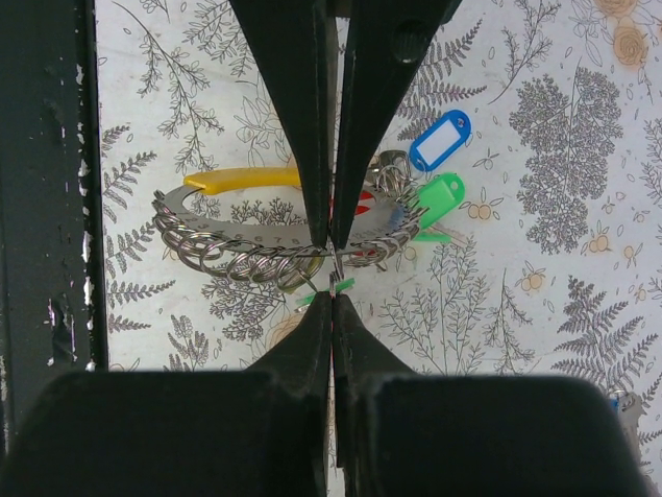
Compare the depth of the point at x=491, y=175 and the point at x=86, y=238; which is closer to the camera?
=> the point at x=86, y=238
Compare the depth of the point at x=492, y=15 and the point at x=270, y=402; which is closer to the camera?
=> the point at x=270, y=402
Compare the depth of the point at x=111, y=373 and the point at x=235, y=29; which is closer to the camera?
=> the point at x=111, y=373
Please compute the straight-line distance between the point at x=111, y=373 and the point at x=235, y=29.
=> about 24.4 cm
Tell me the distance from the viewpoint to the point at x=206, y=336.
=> about 23.5 cm
